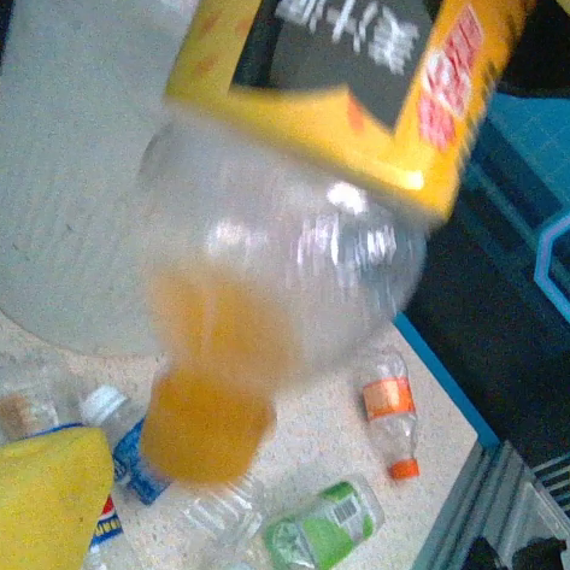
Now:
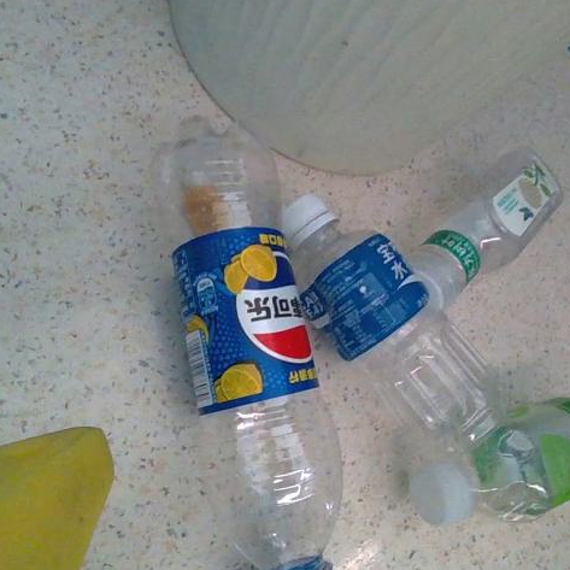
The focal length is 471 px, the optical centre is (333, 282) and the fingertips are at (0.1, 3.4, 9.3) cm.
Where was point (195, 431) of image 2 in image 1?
out of view
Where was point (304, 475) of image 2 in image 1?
out of view
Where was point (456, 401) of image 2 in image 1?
[231, 512]
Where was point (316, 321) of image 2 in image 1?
[120, 480]
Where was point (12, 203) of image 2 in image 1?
out of view
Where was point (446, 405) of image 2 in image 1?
[224, 516]
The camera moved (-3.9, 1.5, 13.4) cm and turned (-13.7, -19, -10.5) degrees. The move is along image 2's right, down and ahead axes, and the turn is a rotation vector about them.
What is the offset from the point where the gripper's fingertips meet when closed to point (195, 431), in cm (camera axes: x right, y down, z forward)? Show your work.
Same point in image 1: out of view, so can't triangulate
Estimated depth ≈ 23.2 cm
Right of the camera = (x − centre x) × depth / focal length = (195 − 333) × 23.2 / 471 = -6.8 cm
Down from the camera = (y − centre y) × depth / focal length = (431 − 282) × 23.2 / 471 = 7.3 cm
Offset = (right, down, depth) − fingertips = (-6.8, 7.3, 23.2) − (0.1, 3.4, 9.3) = (-6.9, 3.9, 13.9) cm
Would the fingertips close on that exact spot? no
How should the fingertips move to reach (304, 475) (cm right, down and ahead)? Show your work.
Same point in image 1: out of view, so can't triangulate
Estimated depth ≈ 20.2 cm
Right of the camera = (x − centre x) × depth / focal length = (304 − 333) × 20.2 / 471 = -1.2 cm
Down from the camera = (y − centre y) × depth / focal length = (475 − 282) × 20.2 / 471 = 8.3 cm
Offset = (right, down, depth) − fingertips = (-1.2, 8.3, 20.2) − (0.1, 3.4, 9.3) = (-1.3, 4.9, 10.9) cm
Would the fingertips close on that exact spot? no
